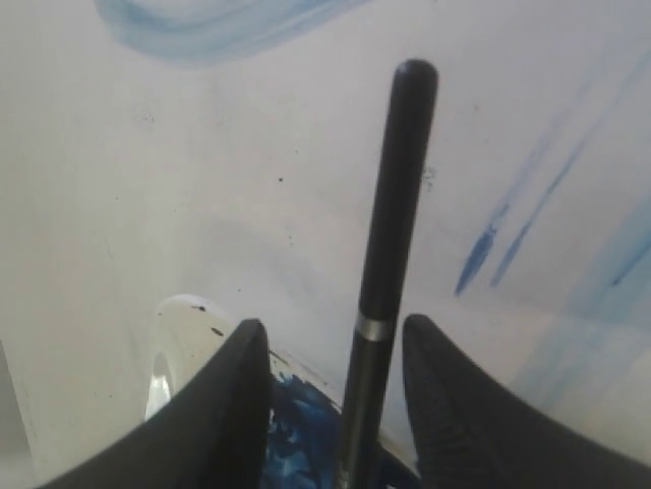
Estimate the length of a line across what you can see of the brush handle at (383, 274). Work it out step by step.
Physical size ≈ 1.2 cm
Edge pixels: (363, 272), (404, 278)
Size in the image = √((404 − 363)² + (278 − 272)²) = 41 px
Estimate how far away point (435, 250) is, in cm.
13.5
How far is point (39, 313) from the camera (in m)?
0.374
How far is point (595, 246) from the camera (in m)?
0.109
